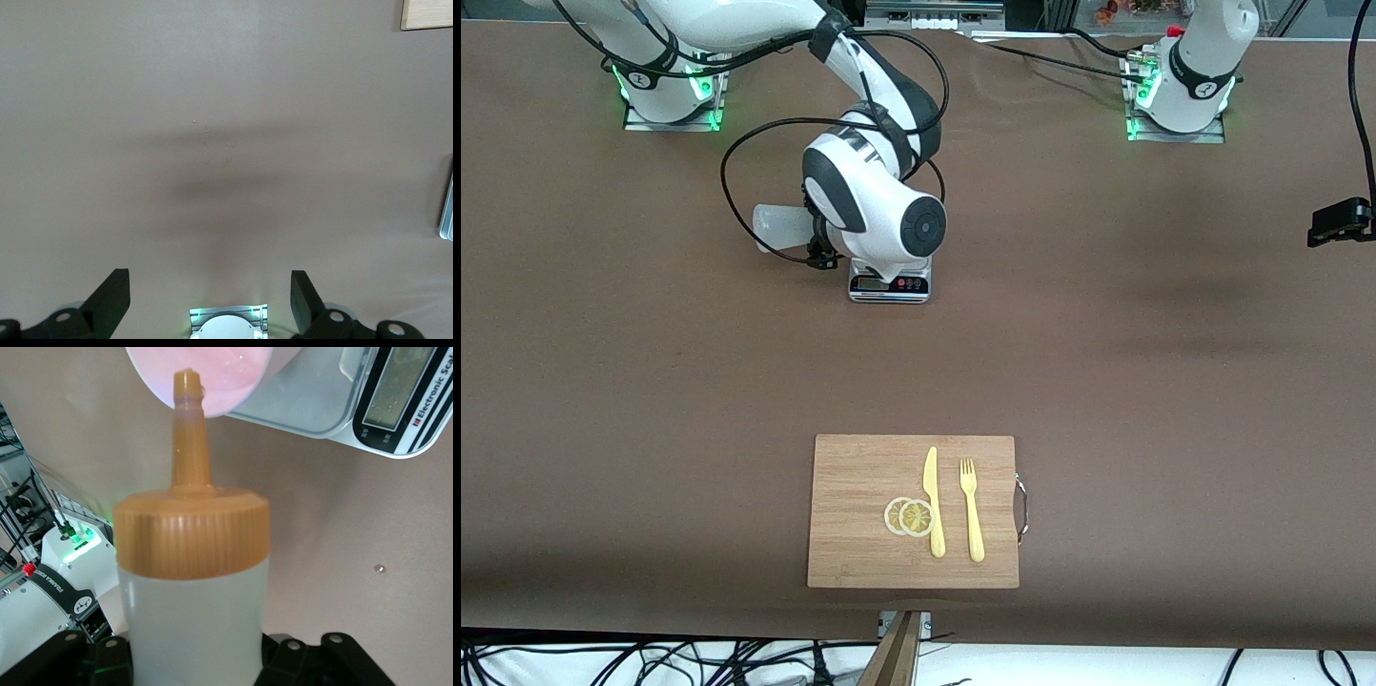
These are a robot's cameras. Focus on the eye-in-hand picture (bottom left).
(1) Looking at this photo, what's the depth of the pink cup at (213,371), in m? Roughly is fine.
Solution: I'd estimate 0.18 m.
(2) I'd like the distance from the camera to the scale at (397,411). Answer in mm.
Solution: Roughly 173 mm.
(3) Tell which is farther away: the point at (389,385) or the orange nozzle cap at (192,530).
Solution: The point at (389,385) is more distant.
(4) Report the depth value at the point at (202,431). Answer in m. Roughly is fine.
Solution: Depth: 0.26 m.
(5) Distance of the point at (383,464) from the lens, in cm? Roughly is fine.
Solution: Maybe 21 cm.
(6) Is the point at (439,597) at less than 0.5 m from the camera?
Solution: Yes
